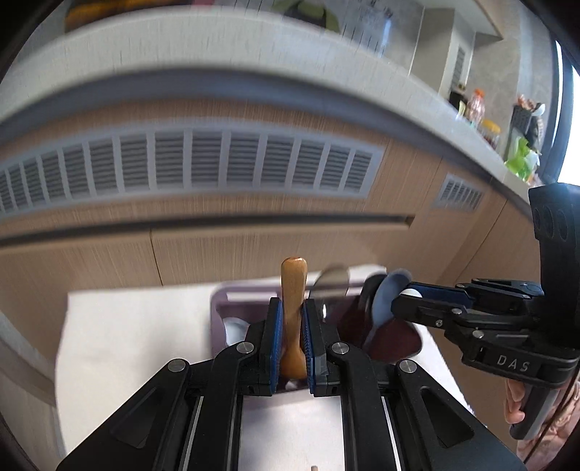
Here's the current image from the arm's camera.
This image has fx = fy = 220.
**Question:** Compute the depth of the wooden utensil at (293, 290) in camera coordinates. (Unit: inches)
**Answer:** Approx. 4.9 in

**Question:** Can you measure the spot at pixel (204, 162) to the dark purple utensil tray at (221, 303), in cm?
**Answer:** Approx. 13.4 cm

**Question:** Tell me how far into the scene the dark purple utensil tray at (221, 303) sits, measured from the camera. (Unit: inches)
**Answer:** Approx. 6.5 in

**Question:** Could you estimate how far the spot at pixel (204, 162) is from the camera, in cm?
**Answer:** Approx. 19.7 cm

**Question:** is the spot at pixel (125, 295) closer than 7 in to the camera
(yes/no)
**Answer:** No

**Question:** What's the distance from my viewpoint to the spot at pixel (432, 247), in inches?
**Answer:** Approx. 19.9 in

